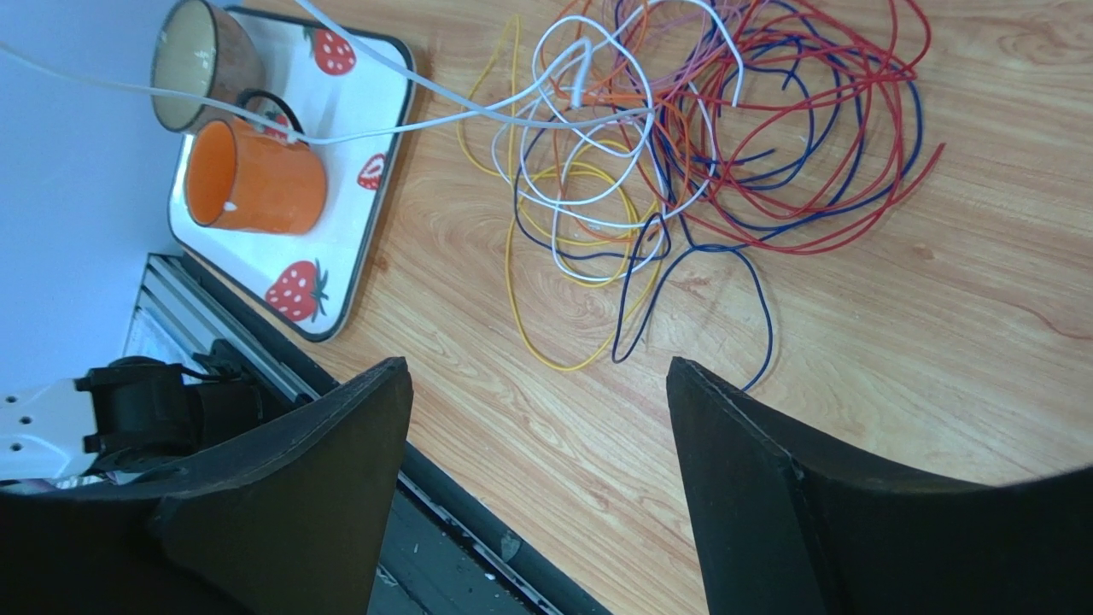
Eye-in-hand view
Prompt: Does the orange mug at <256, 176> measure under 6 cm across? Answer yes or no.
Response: No

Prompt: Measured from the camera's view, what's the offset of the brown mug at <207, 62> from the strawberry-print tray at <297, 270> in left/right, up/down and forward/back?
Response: Left 8.9 cm, up 19.9 cm, forward 0.2 cm

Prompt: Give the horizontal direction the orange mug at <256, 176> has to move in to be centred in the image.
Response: Right

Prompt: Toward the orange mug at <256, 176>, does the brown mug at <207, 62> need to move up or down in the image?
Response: Down

